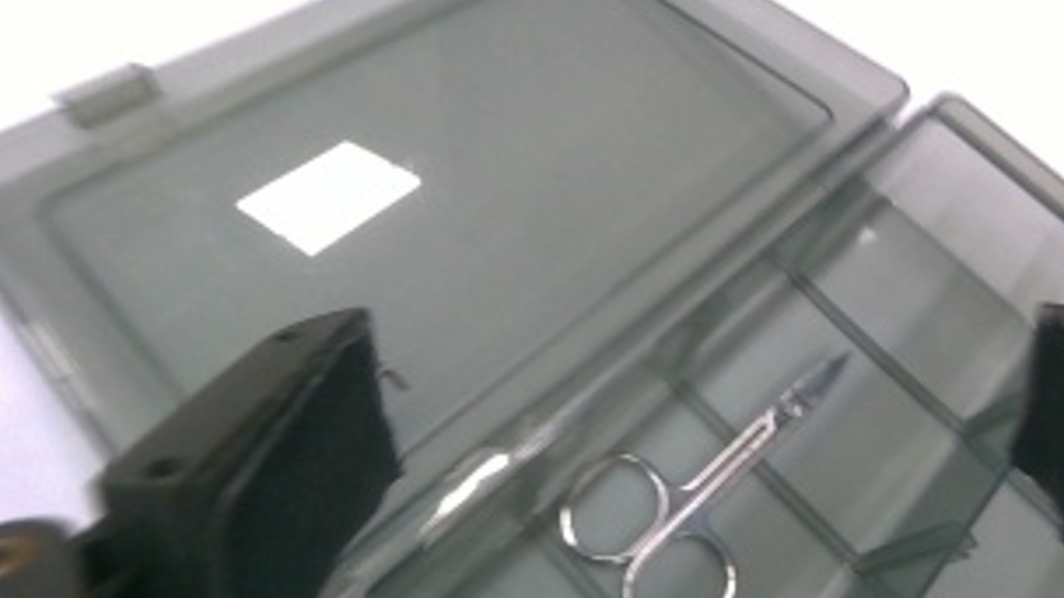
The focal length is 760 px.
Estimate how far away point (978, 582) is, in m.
0.178
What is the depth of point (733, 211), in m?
0.217
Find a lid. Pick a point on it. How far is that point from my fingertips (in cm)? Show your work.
Where the fingertips would meet: at (691, 344), depth ≈ 11.4 cm
Lid: at (411, 173), depth ≈ 20.2 cm
Ahead = object depth − fingertip depth = 20.2 − 11.4 = 8.8 cm
Right of the fingertips ≈ -6.7 cm
Down from the fingertips ≈ -4.0 cm
Distance = √(ahead² + right² + down²) = √(8.8² + (-6.7)² + (-4.0)²) = 11.8 cm
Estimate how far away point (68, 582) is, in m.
0.055
